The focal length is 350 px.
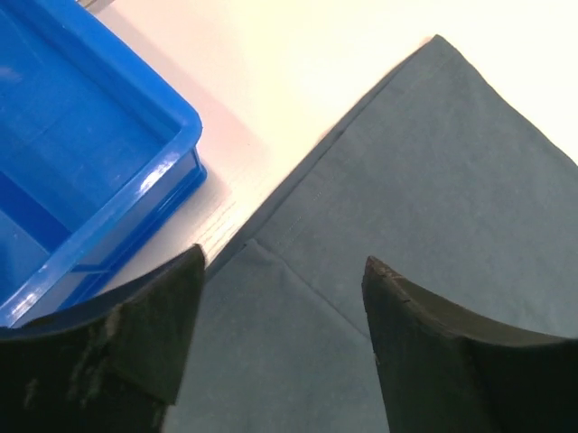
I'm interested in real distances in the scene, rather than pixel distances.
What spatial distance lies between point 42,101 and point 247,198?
0.14m

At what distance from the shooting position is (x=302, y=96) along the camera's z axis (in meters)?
0.26

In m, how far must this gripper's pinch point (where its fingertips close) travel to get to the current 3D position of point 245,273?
0.09

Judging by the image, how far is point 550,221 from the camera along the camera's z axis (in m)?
0.27

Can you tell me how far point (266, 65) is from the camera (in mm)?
255

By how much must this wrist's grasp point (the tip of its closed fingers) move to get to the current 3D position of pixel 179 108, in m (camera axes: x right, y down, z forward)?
(-0.043, -0.068, 0.006)

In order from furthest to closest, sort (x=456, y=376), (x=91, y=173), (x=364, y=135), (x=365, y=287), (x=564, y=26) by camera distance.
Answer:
(x=564, y=26), (x=364, y=135), (x=91, y=173), (x=365, y=287), (x=456, y=376)

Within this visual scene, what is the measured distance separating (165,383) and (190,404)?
113mm

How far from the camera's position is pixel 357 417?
231mm

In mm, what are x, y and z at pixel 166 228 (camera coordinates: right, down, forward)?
(-81, 5, 230)

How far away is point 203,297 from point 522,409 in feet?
0.65

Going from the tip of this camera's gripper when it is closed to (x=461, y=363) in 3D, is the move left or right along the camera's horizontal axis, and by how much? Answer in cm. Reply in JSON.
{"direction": "right", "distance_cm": 3.8}

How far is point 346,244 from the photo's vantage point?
24.5 cm

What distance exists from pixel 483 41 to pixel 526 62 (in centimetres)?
4.0

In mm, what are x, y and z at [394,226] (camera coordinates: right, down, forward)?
(73, 4, 251)

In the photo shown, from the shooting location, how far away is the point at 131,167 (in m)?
0.23

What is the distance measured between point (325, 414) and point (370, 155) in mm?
179

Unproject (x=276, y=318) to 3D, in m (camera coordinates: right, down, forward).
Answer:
(-0.010, 0.064, 0.232)

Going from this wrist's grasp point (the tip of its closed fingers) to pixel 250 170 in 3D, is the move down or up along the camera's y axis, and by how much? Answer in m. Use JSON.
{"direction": "up", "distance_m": 0.054}

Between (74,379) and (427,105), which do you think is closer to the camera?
(74,379)

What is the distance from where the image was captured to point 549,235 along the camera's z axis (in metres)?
0.27

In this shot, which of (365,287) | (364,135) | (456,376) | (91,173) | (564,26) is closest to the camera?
(456,376)

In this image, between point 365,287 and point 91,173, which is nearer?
point 365,287

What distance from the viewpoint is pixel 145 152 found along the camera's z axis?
229 millimetres

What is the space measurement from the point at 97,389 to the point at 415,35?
306 mm

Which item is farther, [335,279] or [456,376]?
[335,279]

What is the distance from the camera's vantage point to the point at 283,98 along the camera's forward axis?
0.25m
